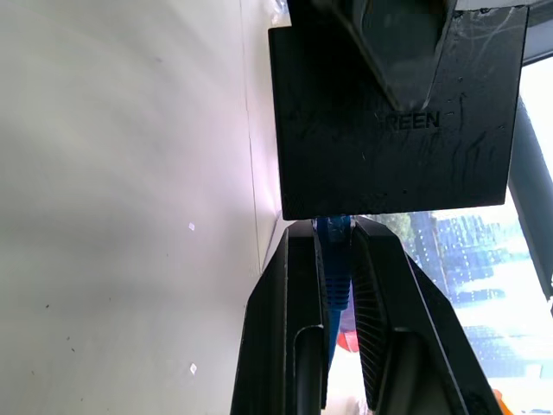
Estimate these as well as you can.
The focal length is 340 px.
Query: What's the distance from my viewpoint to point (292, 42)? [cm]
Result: 7.1 cm.
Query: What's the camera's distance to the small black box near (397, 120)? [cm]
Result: Roughly 7.3 cm from the viewpoint.
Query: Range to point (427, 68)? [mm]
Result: Its depth is about 68 mm.
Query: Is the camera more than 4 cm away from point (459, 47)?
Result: yes
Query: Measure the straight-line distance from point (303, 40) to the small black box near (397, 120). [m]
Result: It comes to 0.026 m.
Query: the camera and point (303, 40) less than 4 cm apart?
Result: no
